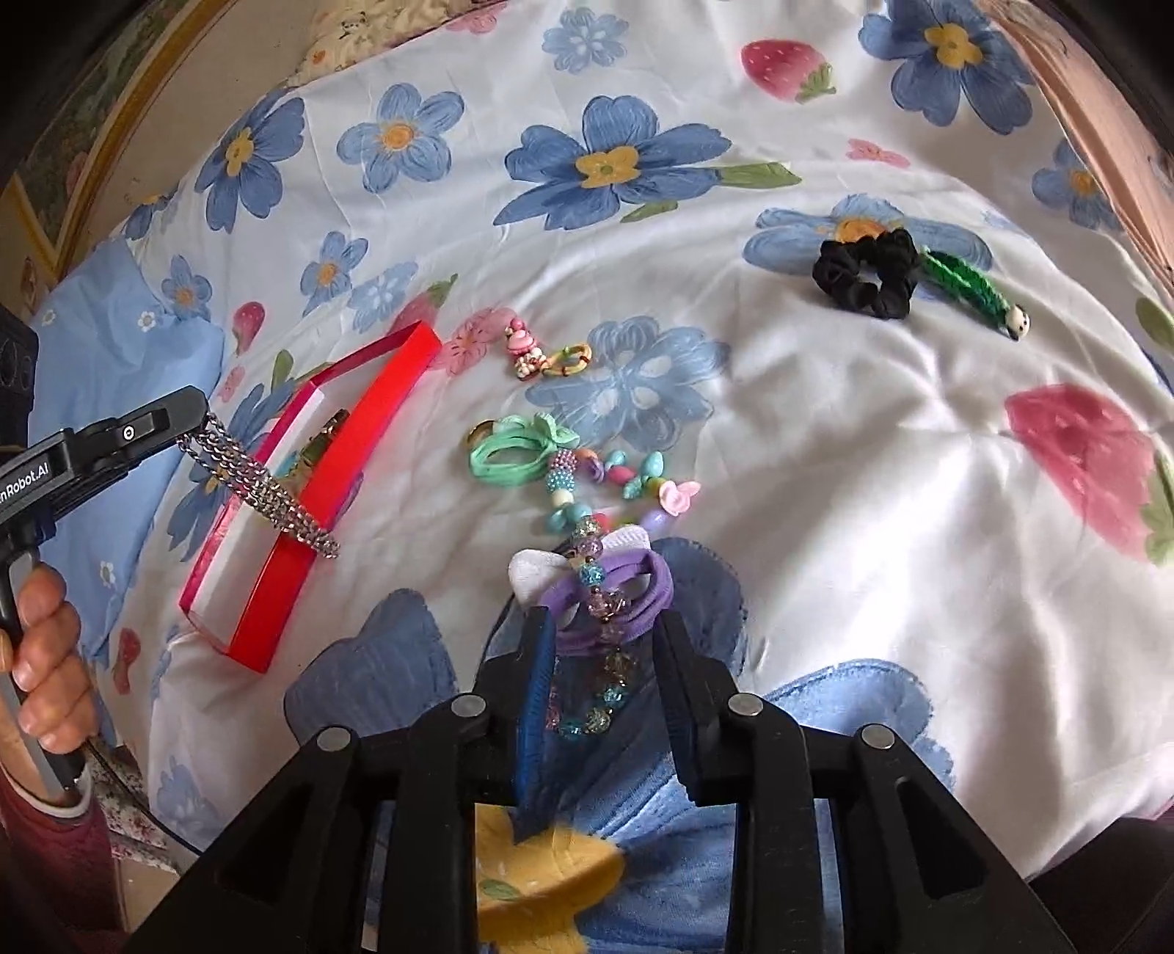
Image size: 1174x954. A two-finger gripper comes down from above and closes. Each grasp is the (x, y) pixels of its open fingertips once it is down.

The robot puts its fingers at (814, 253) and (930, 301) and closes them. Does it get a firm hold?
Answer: Yes

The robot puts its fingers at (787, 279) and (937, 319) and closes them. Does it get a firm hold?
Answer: Yes

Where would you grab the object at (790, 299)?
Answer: [[795, 271], [940, 298]]

